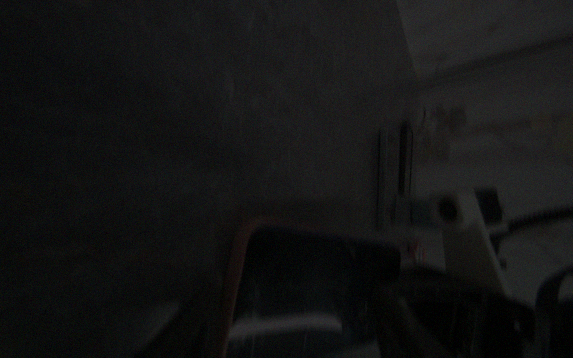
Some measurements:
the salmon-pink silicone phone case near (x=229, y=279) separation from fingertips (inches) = 1.2
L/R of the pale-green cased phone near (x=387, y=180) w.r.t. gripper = right
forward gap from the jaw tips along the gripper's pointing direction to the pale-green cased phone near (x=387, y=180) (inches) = 8.2
